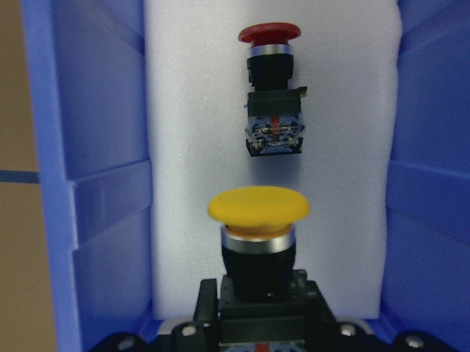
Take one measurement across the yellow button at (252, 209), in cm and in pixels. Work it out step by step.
Actual span ≈ 4.6 cm
Edges: (208, 209), (308, 209)
Apparent span = 308 - 208 = 100 px
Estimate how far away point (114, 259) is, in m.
0.188
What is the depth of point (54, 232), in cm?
14.3
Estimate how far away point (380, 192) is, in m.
0.241
